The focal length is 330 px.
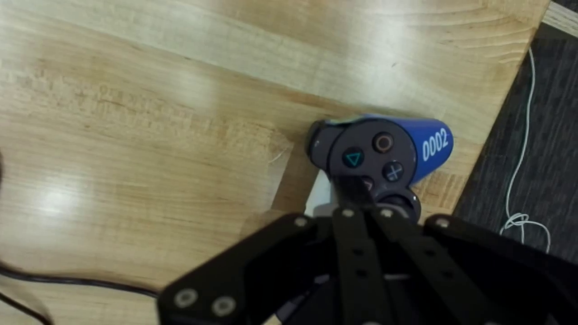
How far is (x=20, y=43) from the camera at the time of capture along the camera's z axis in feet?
0.546

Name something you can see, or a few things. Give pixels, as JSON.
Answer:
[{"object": "pink-marked button", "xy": [367, 183]}]

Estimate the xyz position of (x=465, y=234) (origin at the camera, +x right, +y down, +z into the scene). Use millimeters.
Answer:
(59, 24, 113)

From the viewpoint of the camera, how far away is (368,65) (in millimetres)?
202

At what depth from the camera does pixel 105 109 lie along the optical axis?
18.3 cm

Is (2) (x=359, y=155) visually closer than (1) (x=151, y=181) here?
Yes

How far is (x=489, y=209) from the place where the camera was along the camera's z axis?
1.559m

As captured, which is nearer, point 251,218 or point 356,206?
point 356,206

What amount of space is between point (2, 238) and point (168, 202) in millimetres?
97

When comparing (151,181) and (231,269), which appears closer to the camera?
(231,269)

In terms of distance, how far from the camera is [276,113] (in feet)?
0.660

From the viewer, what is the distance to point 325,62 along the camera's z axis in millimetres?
197

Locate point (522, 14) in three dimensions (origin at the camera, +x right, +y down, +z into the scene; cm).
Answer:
(14.6, -9.4, 20.9)

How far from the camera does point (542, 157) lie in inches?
59.63

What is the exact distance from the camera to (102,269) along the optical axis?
0.213m

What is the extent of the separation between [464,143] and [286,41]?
5.62 inches

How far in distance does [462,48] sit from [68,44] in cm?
22.6

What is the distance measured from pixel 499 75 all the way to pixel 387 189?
120 millimetres
